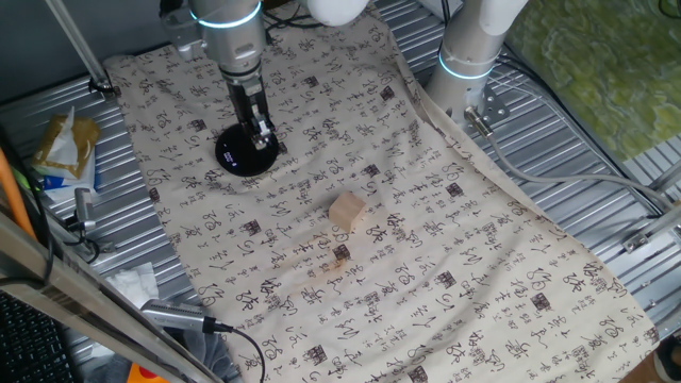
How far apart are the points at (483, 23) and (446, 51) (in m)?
0.131
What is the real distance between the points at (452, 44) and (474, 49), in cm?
4.8
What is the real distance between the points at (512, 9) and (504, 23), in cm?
3.9
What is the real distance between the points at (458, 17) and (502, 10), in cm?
10.5
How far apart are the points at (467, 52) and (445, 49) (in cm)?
6.2
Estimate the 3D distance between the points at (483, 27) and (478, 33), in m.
0.021
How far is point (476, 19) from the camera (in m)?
0.942
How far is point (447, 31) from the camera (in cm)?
104.0
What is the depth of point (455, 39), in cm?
101.4
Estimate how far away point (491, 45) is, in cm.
99.6
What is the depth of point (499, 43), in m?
1.007
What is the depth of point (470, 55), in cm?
102.1
